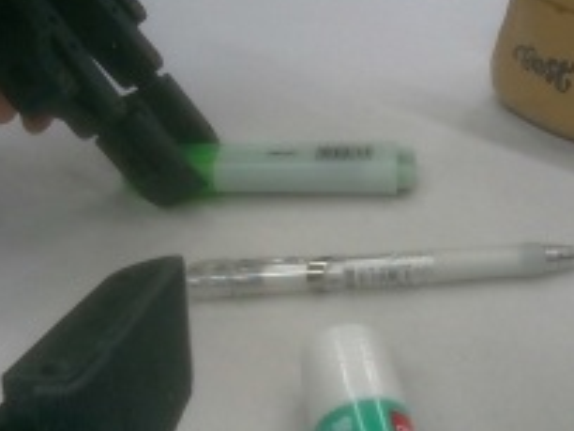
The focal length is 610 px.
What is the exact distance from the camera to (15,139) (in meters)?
0.325

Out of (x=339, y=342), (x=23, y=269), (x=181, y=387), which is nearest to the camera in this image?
(x=181, y=387)

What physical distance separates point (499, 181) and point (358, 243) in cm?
7.0

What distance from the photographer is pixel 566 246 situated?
0.204m

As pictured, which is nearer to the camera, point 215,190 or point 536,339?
point 536,339

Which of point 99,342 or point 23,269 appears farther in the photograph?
point 23,269

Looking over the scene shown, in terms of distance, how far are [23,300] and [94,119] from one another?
7.1cm

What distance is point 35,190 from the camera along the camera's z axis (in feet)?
0.944

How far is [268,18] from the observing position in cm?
41.6

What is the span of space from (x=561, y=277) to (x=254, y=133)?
0.161m

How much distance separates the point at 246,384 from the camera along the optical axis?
0.618 ft

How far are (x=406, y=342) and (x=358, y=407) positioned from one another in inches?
2.03

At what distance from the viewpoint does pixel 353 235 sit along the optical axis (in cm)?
23.7

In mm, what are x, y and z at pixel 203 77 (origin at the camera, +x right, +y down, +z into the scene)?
(-46, -77, 357)

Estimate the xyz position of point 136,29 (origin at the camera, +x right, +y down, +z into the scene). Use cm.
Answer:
(-6.1, -7.6, 26.4)

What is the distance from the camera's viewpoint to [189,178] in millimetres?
252

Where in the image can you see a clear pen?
[386, 274]

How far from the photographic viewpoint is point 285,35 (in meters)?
0.392
